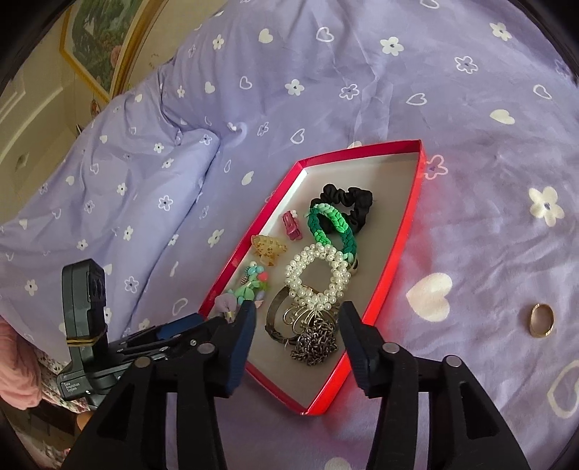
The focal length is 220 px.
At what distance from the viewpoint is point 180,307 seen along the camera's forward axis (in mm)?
355

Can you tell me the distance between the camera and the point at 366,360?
7.1 cm

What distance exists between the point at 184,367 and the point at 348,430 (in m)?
0.12

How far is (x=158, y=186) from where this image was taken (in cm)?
54.8

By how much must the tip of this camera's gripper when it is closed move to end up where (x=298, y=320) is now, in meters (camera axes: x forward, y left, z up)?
(0.049, -0.003, -0.024)

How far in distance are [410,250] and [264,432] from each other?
200mm

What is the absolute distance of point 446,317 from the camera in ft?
0.40

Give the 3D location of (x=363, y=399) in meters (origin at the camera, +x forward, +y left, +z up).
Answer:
(0.117, -0.047, -0.102)

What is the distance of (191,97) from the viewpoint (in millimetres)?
533

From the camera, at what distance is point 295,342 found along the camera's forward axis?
17.9 cm

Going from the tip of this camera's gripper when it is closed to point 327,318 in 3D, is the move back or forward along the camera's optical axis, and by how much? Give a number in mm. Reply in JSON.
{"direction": "forward", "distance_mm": 43}

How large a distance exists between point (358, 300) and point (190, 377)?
0.15 meters

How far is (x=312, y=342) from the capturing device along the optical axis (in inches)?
6.37

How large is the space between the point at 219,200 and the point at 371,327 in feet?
1.60

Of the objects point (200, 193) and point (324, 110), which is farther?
point (200, 193)

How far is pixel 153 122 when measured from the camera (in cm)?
63.6

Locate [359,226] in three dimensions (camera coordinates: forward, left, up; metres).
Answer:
(0.215, -0.066, 0.020)

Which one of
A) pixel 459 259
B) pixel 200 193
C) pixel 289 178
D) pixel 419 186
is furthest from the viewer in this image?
pixel 200 193

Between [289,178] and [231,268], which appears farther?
[289,178]

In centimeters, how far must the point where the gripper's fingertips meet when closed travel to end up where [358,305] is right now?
6.8

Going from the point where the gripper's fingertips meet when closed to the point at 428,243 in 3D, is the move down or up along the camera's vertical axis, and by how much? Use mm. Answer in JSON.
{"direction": "up", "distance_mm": 39}

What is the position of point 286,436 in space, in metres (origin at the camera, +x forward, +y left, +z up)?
(0.127, 0.005, -0.147)

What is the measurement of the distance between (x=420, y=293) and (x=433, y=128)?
0.22 m

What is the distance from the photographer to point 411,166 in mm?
219

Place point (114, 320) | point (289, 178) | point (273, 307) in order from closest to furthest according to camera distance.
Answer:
1. point (273, 307)
2. point (289, 178)
3. point (114, 320)

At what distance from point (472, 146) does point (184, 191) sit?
667 millimetres

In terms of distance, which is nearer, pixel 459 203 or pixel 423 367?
pixel 423 367
